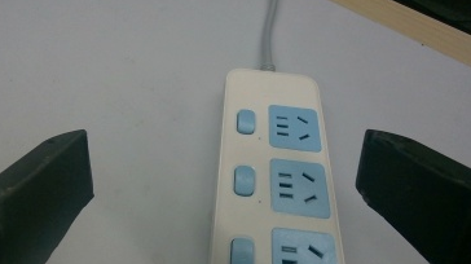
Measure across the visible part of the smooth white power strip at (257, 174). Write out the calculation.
Real span ≈ 6.9 cm
Edge pixels: (219, 174), (330, 174)
Span in the image = 330 - 219 = 111 px
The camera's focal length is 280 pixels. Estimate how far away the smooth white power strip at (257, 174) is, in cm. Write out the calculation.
Distance = focal length · real span / span in the image = 280 · 6.9 / 111 = 17.4 cm
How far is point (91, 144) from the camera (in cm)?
21.1
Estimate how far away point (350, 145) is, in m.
0.219
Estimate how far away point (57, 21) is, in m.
0.284
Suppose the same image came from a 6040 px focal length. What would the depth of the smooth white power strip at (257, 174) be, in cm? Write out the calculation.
Distance = focal length · real span / span in the image = 6040 · 6.9 / 111 = 375.5 cm
